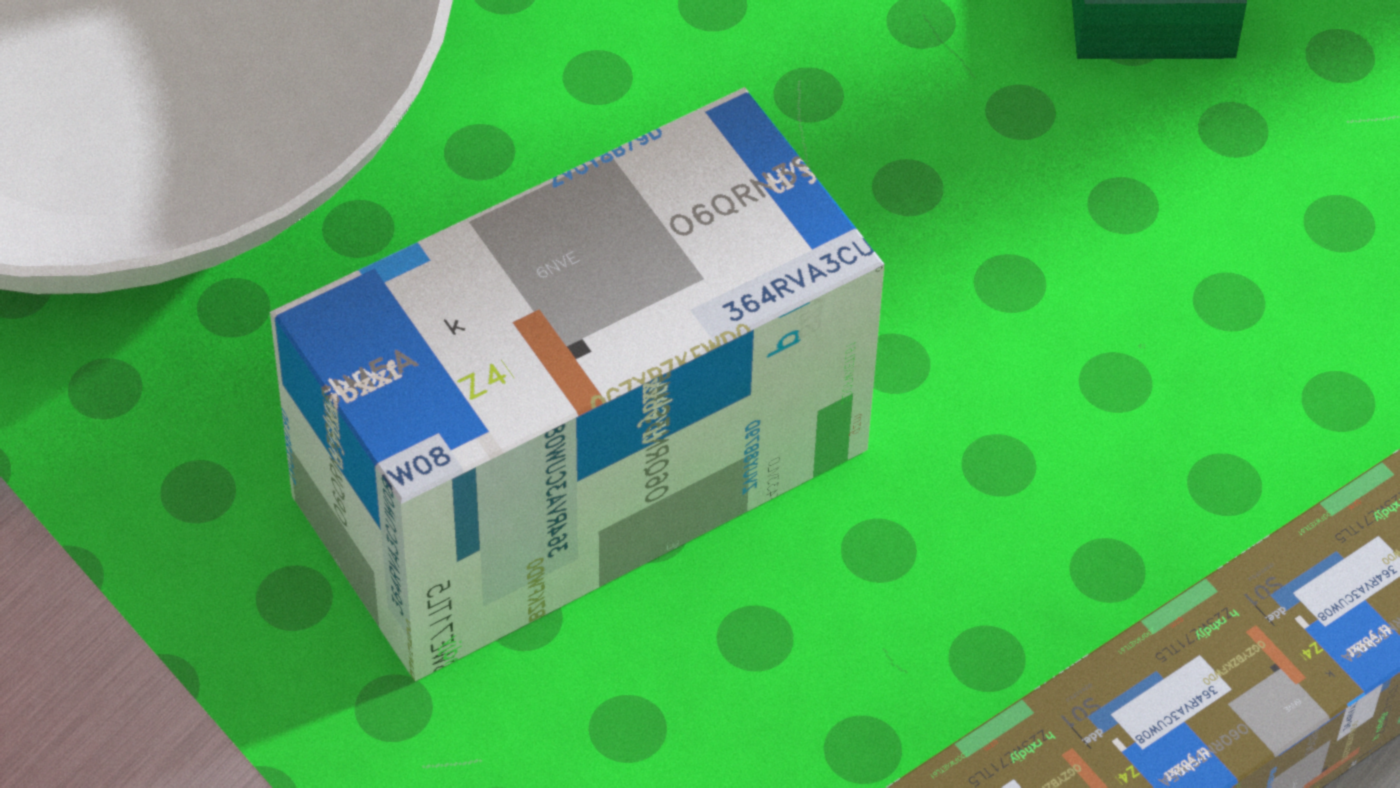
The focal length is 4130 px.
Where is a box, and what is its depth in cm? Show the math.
Location: (578, 379)
Edges: (305, 515), (858, 232)
Apparent size = √((858 − 305)² + (515 − 232)²) = 621 px
Real size ≈ 15.0 cm
Depth = focal length × real size / apparent size = 4130 × 15.0 / 621 = 99.8 cm
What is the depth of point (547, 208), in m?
0.948
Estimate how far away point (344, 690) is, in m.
0.965
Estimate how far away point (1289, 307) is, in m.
1.032
